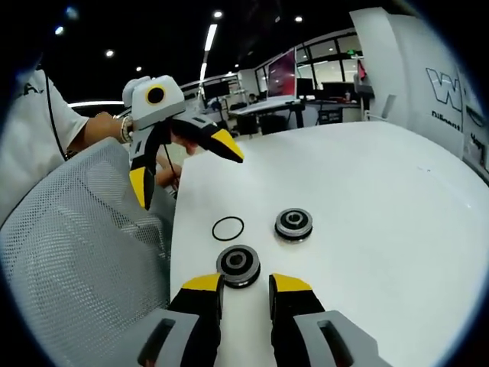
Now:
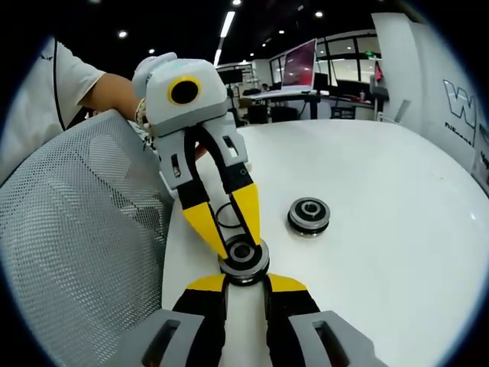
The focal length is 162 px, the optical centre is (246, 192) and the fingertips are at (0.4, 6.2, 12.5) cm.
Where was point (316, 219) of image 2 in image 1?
[300, 227]
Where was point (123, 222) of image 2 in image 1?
[129, 242]
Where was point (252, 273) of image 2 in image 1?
[246, 276]
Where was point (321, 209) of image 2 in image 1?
[303, 218]
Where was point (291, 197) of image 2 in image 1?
[277, 209]
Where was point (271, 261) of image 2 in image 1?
[262, 265]
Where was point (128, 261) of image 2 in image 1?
[137, 275]
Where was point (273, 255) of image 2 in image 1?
[263, 261]
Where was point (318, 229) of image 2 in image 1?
[303, 235]
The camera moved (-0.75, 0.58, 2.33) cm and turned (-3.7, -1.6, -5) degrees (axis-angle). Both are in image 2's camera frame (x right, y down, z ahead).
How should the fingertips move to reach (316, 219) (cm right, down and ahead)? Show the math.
In image 1: (300, 227)
Lens distortion: too large to triangulate
Depth by eye ≈ 13.9 cm
Right of the camera ≈ 6.5 cm
Down from the camera ≈ 2.5 cm
Offset = (right, down, depth) − fingertips = (6.5, 2.5, 13.9) − (0.4, 6.2, 12.5) = (6.1, -3.7, 1.4) cm
Is that point where the fingertips would close? no
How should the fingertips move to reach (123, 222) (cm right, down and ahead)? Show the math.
In image 1: (129, 242)
Lens distortion: too large to triangulate
Depth by eye ≈ 15.1 cm
Right of the camera ≈ -14.8 cm
Down from the camera ≈ 3.6 cm
Offset = (right, down, depth) − fingertips = (-14.8, 3.6, 15.1) − (0.4, 6.2, 12.5) = (-15.2, -2.6, 2.6) cm
Is that point where the fingertips would close? no
